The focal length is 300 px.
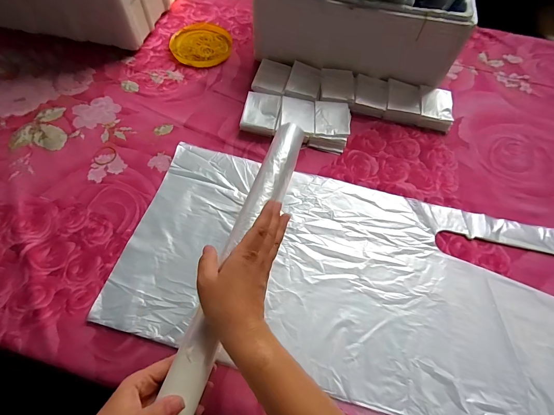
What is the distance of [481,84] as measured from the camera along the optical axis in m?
0.65

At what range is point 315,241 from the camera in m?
0.47

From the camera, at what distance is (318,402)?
259 mm

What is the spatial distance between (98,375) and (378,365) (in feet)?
1.17

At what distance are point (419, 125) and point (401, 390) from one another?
0.46 meters

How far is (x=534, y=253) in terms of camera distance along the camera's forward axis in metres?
0.47

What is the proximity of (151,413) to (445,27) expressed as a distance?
67.1cm

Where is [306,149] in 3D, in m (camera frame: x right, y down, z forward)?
(0.053, -0.106, 0.551)

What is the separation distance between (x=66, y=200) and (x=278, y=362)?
42.8 centimetres

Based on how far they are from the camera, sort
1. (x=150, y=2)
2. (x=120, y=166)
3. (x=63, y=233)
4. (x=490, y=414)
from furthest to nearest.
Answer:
(x=150, y=2), (x=120, y=166), (x=63, y=233), (x=490, y=414)

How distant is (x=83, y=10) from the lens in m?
0.62

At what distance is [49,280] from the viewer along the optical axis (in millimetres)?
428

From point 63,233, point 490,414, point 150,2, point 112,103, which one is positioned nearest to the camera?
point 490,414

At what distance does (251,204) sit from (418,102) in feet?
1.37

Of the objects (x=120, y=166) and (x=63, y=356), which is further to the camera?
(x=120, y=166)

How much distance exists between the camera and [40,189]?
1.608 feet

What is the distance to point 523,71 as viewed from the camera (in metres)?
0.67

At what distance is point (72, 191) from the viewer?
49.1cm

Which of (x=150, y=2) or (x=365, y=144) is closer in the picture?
(x=365, y=144)

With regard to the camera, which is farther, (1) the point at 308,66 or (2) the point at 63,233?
(1) the point at 308,66

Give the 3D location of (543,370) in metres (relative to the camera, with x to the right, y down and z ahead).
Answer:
(0.341, 0.208, 0.387)

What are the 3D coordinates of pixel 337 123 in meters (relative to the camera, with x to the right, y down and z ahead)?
(0.111, -0.152, 0.551)

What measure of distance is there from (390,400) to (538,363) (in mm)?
204
